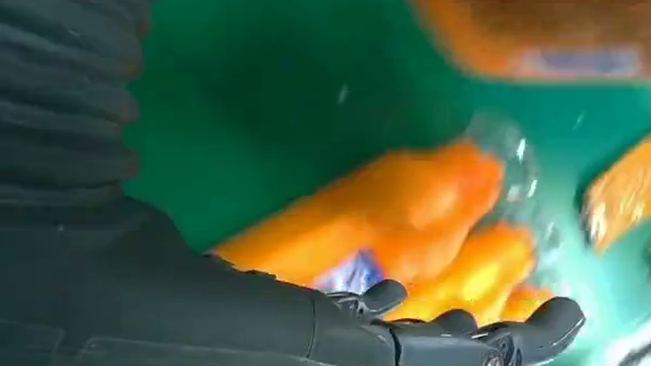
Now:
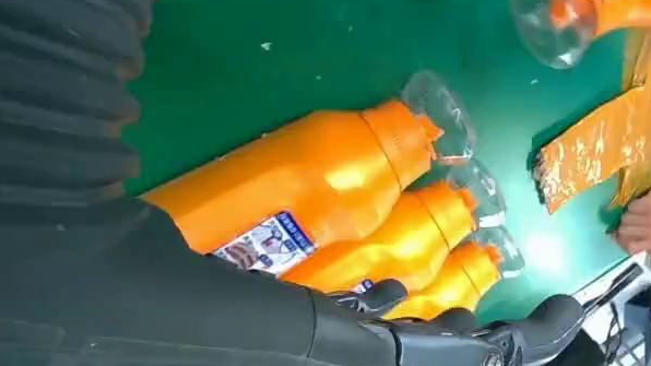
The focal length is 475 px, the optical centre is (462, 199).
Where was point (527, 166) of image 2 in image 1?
[574, 206]
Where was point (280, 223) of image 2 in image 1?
[361, 261]
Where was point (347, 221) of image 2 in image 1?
[420, 258]
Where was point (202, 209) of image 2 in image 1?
[288, 248]
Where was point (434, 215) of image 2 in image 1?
[496, 255]
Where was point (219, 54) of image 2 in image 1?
[303, 100]
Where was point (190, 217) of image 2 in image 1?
[277, 257]
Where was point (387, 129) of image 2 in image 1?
[454, 164]
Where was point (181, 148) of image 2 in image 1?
[263, 193]
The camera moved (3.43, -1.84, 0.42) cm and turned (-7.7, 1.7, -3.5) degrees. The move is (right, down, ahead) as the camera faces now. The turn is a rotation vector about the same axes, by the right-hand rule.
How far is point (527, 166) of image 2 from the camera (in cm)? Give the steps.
In image 1: (574, 206)
Lens distortion: small
Corrected for the turn = (574, 206) rotated by (7.7, -1.7, 3.5) degrees = (561, 149)
Disparity in x = 561 - 527 = 34 px
Pixels from centre = 561 - 462 = 99 px
Depth = (focal length × move right - pixels from centre × move ahead) / disparity = (475 × 3.43 - 99 × 0.42) / 34 = (1629.25 - 41.58) / 34 = 1587.67 / 34 = 46.7 cm
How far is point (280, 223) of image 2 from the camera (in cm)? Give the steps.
In image 1: (361, 261)
Lens distortion: small
Corrected for the turn = (361, 261) rotated by (7.7, -1.7, 3.5) degrees = (345, 190)
Disparity in x = 345 - 280 = 65 px
Pixels from centre = 345 - 462 = -117 px
Depth = (focal length × move right - pixels from centre × move ahead) / disparity = (475 × 3.43 - (-117) × 0.42) / 65 = (1629.25 - (-49.14)) / 65 = 1678.39 / 65 = 25.8 cm
